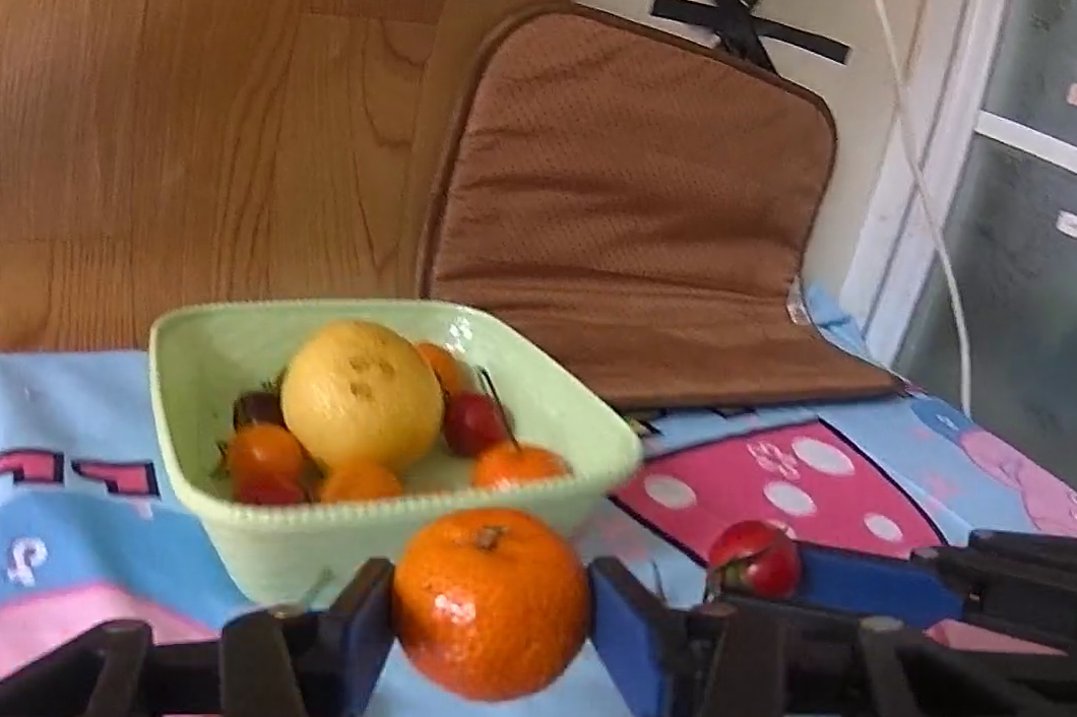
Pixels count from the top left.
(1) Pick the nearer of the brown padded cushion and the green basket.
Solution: The green basket.
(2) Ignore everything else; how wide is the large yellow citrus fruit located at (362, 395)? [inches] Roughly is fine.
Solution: 2 in.
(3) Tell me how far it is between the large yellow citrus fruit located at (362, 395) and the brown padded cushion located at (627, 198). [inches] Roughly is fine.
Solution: 13 in.
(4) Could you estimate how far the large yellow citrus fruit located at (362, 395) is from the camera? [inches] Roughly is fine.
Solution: 11 in.
